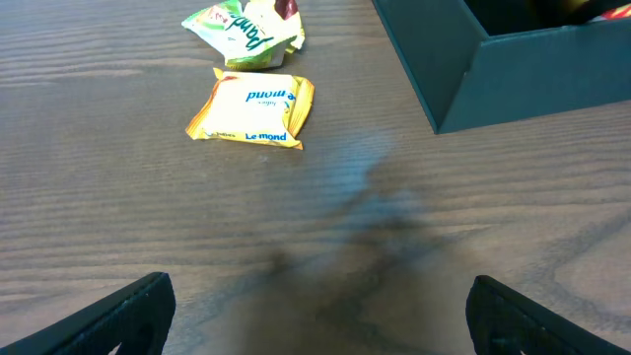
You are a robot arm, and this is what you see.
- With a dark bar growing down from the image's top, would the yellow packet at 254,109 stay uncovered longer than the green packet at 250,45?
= yes
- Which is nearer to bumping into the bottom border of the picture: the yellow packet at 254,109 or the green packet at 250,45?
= the yellow packet
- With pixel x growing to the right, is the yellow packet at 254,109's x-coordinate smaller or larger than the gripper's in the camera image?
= smaller
